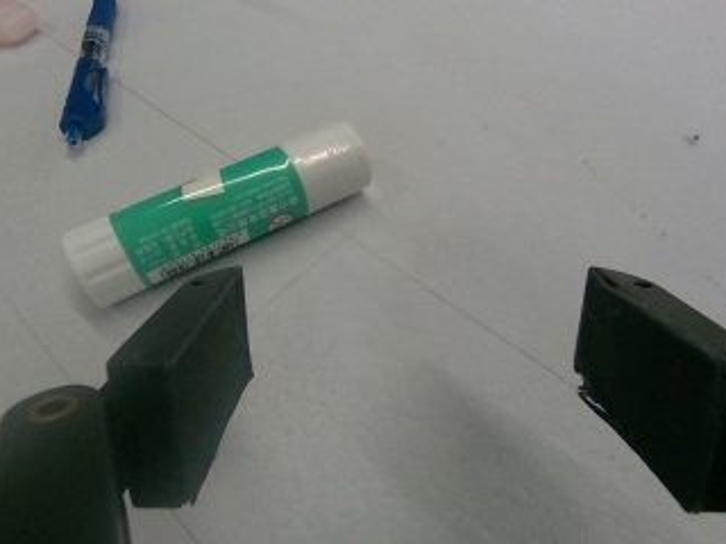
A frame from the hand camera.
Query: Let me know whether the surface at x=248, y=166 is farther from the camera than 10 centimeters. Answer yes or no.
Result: yes
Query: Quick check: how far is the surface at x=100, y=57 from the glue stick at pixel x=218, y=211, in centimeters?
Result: 14.6
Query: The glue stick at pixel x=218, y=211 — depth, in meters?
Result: 0.151
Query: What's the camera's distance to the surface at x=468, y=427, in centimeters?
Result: 13.0
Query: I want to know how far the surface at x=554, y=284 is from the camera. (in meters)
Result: 0.156
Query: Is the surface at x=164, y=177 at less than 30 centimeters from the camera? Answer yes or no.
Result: yes
